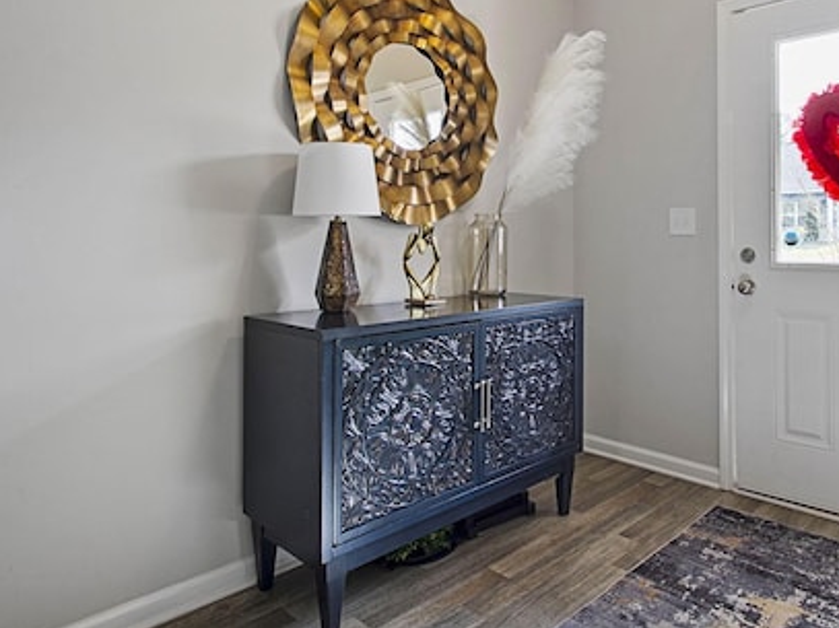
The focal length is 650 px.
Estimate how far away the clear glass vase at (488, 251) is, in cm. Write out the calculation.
Edge pixels: (490, 214), (487, 298)
Physical size ≈ 33.9 cm
Apparent size = √((490 - 487)² + (298 - 214)²) = 84 px
Distance = focal length × physical size / apparent size = 650 × 33.9 / 84 = 262.3 cm
